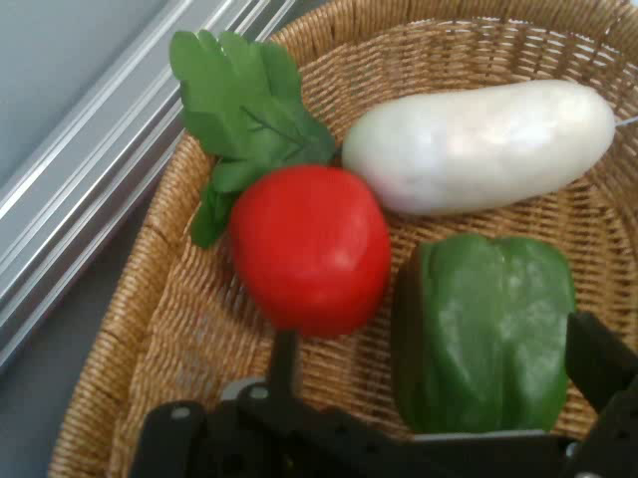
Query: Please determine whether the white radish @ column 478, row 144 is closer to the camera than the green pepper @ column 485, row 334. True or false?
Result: false
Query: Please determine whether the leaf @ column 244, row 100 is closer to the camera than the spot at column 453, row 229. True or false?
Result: true
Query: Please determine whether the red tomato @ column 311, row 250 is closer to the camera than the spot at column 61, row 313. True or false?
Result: true
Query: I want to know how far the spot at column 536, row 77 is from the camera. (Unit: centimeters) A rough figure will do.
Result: 31 centimeters
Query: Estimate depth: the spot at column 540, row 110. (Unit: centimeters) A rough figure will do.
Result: 27 centimeters
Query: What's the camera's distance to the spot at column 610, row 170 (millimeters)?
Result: 303 millimeters
